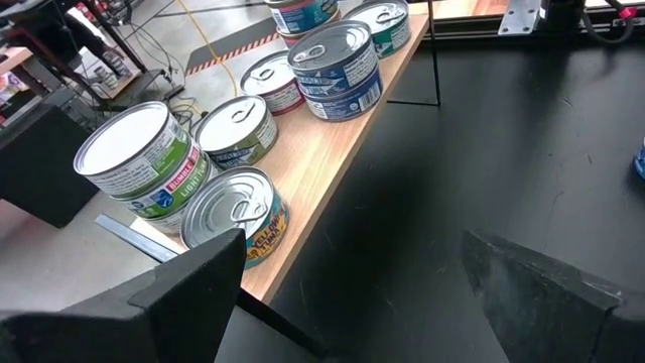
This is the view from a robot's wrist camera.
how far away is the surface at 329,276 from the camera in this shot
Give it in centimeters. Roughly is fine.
41 cm
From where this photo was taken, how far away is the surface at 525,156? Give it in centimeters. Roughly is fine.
41 cm
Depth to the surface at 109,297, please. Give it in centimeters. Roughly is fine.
6 cm
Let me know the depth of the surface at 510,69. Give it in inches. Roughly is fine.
20 in
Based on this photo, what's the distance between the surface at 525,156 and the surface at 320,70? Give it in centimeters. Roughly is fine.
29 cm
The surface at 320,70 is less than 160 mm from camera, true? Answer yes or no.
no
